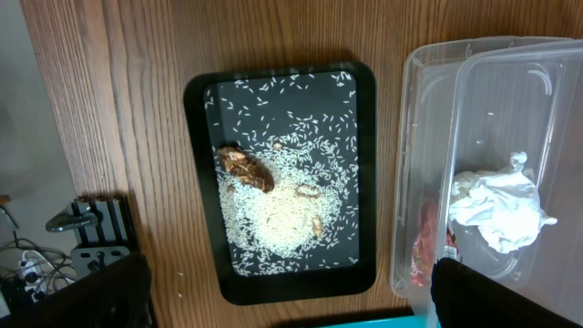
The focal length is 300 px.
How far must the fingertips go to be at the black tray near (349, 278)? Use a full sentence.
Right now, the black tray near (349, 278) is 331 millimeters from the gripper tips.
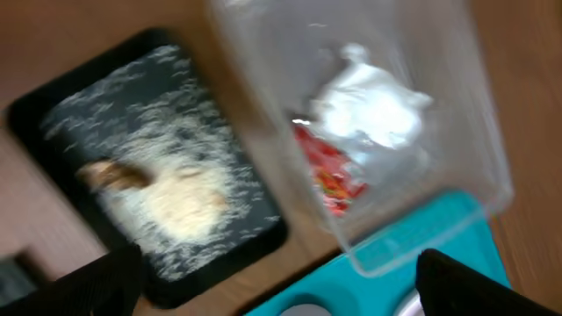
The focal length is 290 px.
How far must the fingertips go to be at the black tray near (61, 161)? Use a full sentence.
Right now, the black tray near (61, 161) is 323 millimeters from the gripper tips.
